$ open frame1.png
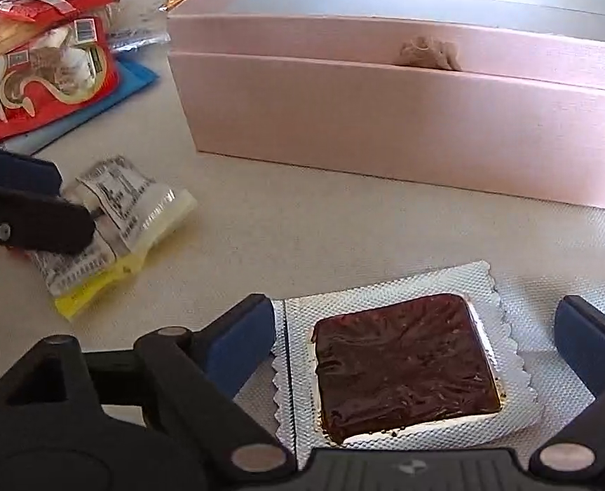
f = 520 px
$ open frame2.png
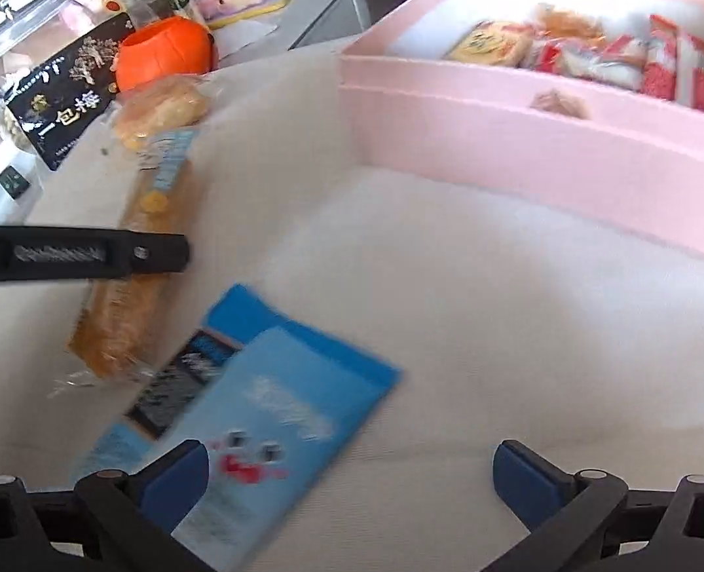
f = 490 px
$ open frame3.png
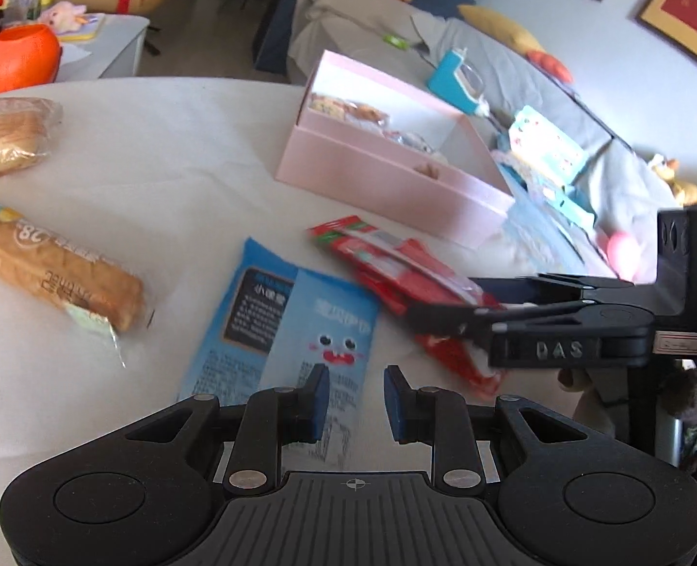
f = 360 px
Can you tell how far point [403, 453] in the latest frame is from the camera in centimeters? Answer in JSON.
{"answer_cm": 17.8}

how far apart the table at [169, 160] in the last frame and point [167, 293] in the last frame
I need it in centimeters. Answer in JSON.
{"answer_cm": 12.2}

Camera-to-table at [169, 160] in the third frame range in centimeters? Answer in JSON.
{"answer_cm": 24.0}

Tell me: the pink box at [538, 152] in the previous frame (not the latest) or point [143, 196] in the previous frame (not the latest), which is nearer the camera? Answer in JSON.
{"answer": "pink box at [538, 152] in the previous frame (not the latest)"}

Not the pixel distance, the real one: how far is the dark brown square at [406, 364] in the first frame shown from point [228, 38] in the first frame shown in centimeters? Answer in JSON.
{"answer_cm": 13.2}

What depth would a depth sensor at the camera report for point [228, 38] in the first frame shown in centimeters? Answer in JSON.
{"answer_cm": 18.5}

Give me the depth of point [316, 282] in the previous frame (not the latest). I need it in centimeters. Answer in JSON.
{"answer_cm": 21.8}

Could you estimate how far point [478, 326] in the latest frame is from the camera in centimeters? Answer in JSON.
{"answer_cm": 18.0}

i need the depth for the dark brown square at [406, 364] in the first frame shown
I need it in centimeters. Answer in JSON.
{"answer_cm": 14.7}

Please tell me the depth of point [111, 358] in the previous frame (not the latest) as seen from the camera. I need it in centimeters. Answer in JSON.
{"answer_cm": 20.0}

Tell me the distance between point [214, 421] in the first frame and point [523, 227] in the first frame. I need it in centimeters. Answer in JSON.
{"answer_cm": 14.1}

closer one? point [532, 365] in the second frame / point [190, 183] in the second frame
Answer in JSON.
{"answer": "point [532, 365] in the second frame"}

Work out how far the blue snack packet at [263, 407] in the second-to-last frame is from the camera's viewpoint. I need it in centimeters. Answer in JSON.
{"answer_cm": 17.9}

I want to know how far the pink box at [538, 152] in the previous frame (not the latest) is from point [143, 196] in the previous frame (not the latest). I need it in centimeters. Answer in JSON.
{"answer_cm": 20.0}

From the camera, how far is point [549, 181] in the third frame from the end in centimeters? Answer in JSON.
{"answer_cm": 17.4}

